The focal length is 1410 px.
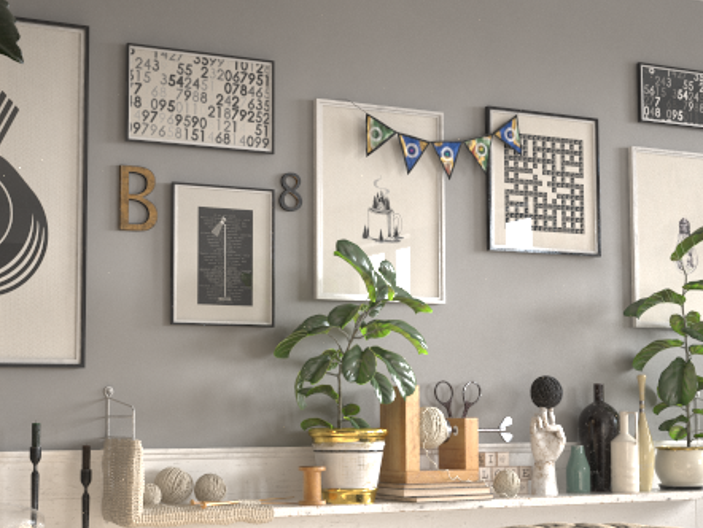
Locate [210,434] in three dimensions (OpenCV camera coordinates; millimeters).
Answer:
(-522, 634, 5206)

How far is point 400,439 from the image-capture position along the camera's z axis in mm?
5330

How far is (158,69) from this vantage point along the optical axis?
17.1ft

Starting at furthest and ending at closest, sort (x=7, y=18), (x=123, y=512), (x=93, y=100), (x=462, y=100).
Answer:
(x=462, y=100) > (x=93, y=100) > (x=123, y=512) > (x=7, y=18)

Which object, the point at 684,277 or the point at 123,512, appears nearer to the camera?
the point at 123,512

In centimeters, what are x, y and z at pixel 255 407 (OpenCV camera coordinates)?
(-36, 54, 530)

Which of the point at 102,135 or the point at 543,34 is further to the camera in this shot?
the point at 543,34

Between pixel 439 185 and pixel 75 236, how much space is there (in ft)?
5.09

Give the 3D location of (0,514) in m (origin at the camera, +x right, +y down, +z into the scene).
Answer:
(-1.10, 0.78, 4.38)

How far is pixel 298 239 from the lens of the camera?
17.9 feet

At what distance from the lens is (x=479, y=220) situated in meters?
5.86

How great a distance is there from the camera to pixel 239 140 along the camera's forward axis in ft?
17.6

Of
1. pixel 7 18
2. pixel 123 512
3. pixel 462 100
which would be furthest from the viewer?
pixel 462 100

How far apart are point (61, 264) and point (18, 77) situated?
0.68 metres

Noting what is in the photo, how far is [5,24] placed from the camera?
0.96m

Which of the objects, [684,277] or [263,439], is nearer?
[263,439]

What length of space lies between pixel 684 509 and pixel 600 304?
1001 mm

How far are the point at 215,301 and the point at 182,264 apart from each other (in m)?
0.19

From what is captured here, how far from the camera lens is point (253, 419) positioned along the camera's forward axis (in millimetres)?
5291

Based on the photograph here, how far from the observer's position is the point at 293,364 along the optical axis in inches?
212

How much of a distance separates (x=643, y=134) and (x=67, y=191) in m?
2.68

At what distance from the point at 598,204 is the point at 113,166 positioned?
86.0 inches

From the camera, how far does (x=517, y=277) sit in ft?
19.4
